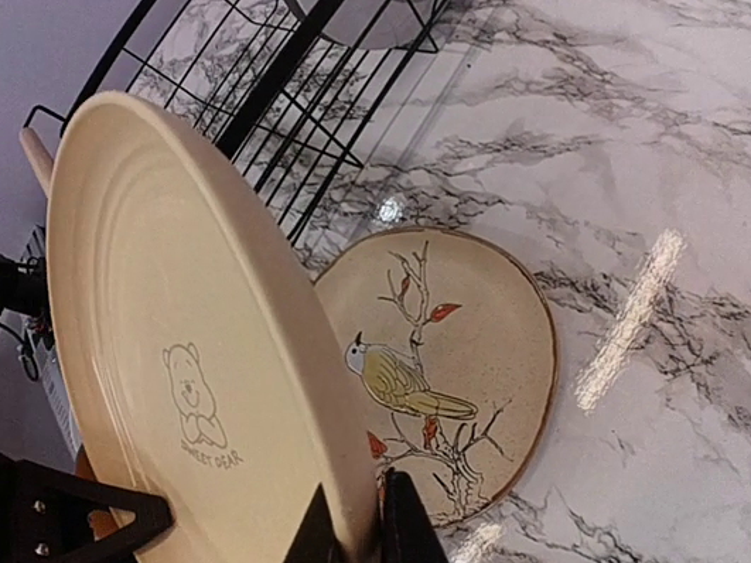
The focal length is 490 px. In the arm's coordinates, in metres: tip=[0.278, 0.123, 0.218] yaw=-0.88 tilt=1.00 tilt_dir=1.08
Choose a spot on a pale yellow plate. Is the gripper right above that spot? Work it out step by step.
Pale yellow plate: at (200, 352)
Where the gripper would land: (527, 463)
Gap right in the picture ≈ -0.060 m
Gap up in the picture ≈ 0.038 m
Picture right, in the arm's axes = (cos(yaw), sin(yaw)) = (cos(-0.88), sin(-0.88)) = (0.637, -0.771)
Picture up, in the arm's axes = (-sin(yaw), cos(yaw)) = (0.771, 0.637)
Move = gap right × picture right + gap up × picture up = -0.060 × (0.637, -0.771) + 0.038 × (0.771, 0.637) = (-0.009, 0.070) m
Goal = tip + move = (0.278, 0.123) + (-0.009, 0.070) = (0.269, 0.193) m
Distance to move = √((-0.009)² + 0.070²) = 0.071 m
Lined up (within 0.02 m)? 0.071 ≥ 0.02, so no
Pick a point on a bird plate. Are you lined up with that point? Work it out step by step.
Bird plate: at (441, 321)
Where the gripper would land: (527, 463)
Gap right in the picture ≈ -0.053 m
Gap up in the picture ≈ 0.094 m
Picture right, in the arm's axes = (cos(yaw), sin(yaw)) = (cos(-0.88), sin(-0.88)) = (0.637, -0.771)
Picture up, in the arm's axes = (-sin(yaw), cos(yaw)) = (0.771, 0.637)
Move = gap right × picture right + gap up × picture up = -0.053 × (0.637, -0.771) + 0.094 × (0.771, 0.637) = (0.039, 0.101) m
Goal = tip + move = (0.278, 0.123) + (0.039, 0.101) = (0.317, 0.224) m
Distance to move = √(0.039² + 0.101²) = 0.108 m
Lined up (within 0.02 m)? 0.108 ≥ 0.02, so no
